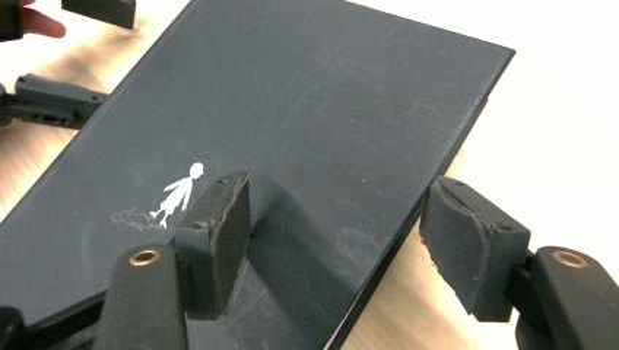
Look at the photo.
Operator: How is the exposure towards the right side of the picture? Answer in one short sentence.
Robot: The right side is overexposed, with the surface washed out to nearly white.
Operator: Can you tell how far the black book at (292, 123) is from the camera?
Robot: 105 mm
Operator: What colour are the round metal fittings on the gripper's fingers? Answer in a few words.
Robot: Brassy gold
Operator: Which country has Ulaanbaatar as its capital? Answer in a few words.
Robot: Mongolia
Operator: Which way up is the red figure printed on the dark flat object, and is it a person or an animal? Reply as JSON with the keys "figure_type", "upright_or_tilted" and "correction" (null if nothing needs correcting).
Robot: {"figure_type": "person", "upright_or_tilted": "tilted", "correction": "The figure is white, not red."}
